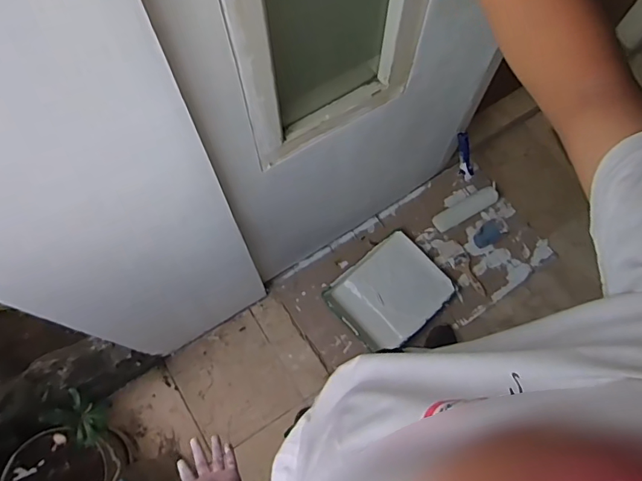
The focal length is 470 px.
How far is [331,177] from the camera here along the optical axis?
4.688 ft

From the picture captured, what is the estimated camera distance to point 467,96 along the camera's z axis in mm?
1308

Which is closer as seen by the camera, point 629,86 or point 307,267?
point 629,86

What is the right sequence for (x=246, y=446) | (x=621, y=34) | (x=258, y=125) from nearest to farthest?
1. (x=258, y=125)
2. (x=246, y=446)
3. (x=621, y=34)

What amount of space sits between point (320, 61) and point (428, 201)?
0.798m

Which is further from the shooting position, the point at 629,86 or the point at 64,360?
the point at 64,360

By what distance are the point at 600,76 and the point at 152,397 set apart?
4.556 ft

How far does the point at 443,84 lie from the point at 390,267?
1.838 feet

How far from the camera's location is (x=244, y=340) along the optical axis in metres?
1.447

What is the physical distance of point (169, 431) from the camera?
1367 mm

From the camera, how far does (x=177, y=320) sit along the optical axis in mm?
1241

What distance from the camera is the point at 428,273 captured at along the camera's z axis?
1.471 metres

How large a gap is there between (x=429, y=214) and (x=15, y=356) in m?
1.463

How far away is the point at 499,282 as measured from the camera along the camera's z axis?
59.23 inches

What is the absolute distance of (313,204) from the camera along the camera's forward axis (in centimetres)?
146.4

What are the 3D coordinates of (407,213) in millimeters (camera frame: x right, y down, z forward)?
(286, -91, 1570)

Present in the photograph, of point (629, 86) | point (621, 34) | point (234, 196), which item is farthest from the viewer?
point (621, 34)

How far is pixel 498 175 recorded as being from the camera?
70.96 inches

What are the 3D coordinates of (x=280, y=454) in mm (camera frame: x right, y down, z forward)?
(-49, 259, 573)

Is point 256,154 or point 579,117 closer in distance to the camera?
point 579,117

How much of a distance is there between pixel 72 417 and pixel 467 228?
122.6cm

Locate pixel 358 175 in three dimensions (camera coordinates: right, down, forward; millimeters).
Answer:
(114, -200, 1453)

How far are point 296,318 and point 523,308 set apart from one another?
70.8 cm
